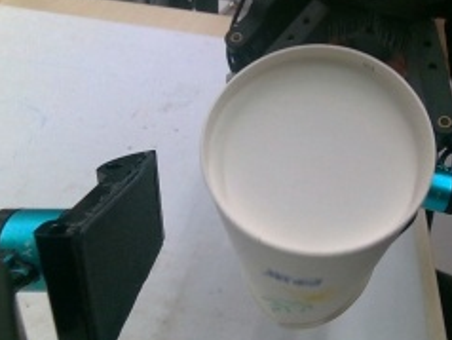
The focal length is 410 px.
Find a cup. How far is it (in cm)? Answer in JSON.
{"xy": [320, 149], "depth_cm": 10.2}
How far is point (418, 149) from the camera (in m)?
0.101
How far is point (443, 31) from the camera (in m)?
0.174
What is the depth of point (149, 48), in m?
0.459
